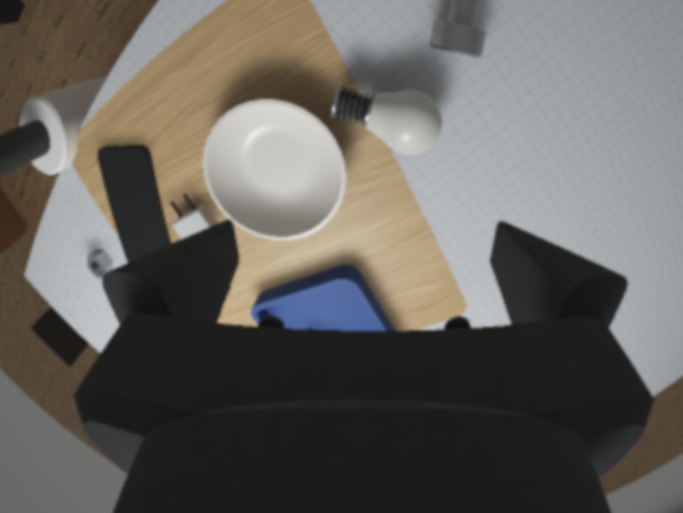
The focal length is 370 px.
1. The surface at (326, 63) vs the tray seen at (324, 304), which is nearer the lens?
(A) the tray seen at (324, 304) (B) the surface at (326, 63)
B
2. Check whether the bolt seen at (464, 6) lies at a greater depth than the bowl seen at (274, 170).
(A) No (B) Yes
A
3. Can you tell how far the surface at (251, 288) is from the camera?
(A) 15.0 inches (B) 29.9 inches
A
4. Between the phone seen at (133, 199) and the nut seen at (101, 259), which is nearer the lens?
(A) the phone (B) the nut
A
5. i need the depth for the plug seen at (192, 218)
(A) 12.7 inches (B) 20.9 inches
A
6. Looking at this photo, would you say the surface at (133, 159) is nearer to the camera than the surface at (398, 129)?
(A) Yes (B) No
B
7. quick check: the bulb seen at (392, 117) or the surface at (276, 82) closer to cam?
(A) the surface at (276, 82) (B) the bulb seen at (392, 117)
B
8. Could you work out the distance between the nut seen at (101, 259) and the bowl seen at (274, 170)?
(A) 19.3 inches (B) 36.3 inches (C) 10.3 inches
C
